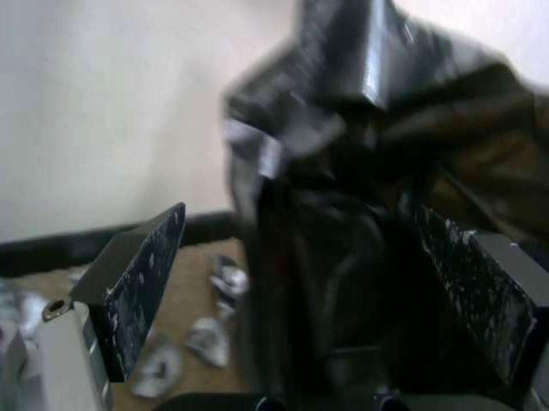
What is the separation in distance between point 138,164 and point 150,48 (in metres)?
0.114

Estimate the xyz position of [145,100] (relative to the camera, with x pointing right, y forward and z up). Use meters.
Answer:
(-0.140, 0.297, 0.085)

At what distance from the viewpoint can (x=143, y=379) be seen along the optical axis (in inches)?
13.55

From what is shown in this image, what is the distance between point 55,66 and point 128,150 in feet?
0.309

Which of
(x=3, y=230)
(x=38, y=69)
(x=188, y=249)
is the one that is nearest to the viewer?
(x=38, y=69)

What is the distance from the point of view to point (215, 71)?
310 millimetres

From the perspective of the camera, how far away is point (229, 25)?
11.27 inches

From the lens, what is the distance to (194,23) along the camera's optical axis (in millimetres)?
271

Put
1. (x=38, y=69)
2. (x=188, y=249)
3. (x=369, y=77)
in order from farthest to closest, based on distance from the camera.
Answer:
(x=188, y=249), (x=38, y=69), (x=369, y=77)

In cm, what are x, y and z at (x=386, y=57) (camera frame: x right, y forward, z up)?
(5.6, 14.1, 5.7)

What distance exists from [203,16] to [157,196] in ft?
0.638

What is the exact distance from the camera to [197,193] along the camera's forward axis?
16.20 inches

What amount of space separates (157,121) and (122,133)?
0.038 meters

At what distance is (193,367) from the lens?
37.4cm

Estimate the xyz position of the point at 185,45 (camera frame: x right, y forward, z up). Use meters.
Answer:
(-0.091, 0.280, 0.122)

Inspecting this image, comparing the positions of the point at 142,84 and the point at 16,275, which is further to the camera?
the point at 16,275

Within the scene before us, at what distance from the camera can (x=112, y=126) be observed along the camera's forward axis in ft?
0.979

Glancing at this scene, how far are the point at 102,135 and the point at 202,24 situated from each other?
141 millimetres

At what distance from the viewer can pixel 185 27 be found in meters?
0.270

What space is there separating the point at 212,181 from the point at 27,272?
0.251 meters

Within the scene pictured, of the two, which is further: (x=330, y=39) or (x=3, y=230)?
(x=3, y=230)

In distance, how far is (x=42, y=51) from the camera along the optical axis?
234mm

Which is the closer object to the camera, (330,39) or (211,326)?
(330,39)
